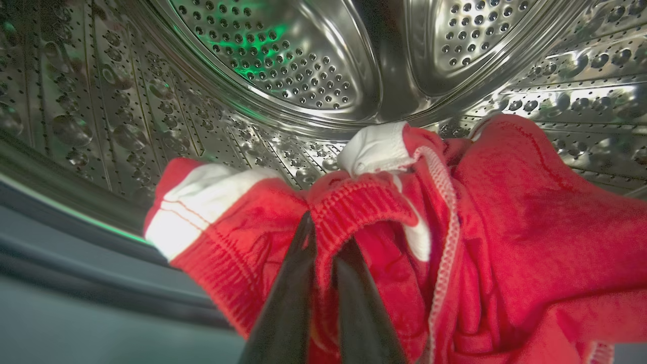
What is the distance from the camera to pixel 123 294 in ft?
0.37

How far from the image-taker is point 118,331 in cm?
10.5

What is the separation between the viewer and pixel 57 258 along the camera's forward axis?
10.7 cm

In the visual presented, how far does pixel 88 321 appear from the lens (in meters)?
0.10

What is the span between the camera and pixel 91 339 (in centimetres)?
10.0

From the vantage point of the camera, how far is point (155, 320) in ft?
0.37

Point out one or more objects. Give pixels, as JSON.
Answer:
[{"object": "red clothes", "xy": [505, 227]}, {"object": "steel drum", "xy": [283, 61]}]

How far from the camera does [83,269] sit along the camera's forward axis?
11.1 centimetres
